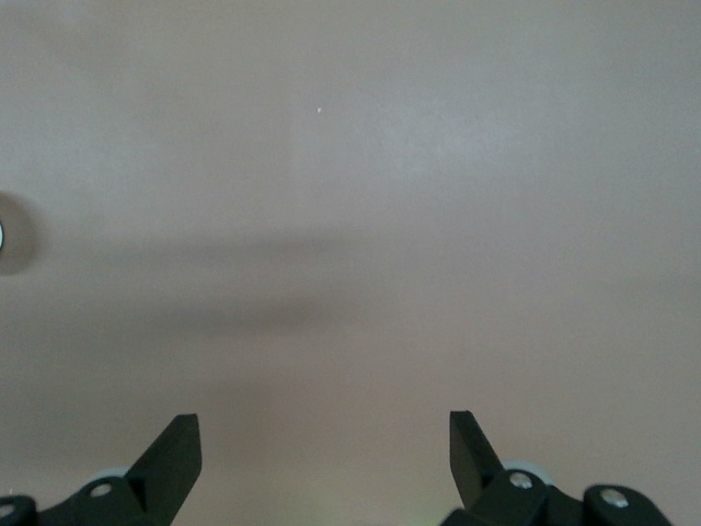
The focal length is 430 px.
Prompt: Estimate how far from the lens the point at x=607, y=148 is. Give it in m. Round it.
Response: Roughly 0.56 m

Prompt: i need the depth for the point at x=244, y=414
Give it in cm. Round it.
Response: Roughly 65 cm

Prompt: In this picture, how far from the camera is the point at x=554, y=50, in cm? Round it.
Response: Roughly 54 cm

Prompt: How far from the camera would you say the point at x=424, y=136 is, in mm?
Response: Roughly 567 mm

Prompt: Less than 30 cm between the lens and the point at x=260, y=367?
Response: No

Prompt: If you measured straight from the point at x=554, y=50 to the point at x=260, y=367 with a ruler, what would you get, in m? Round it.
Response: Roughly 0.59 m

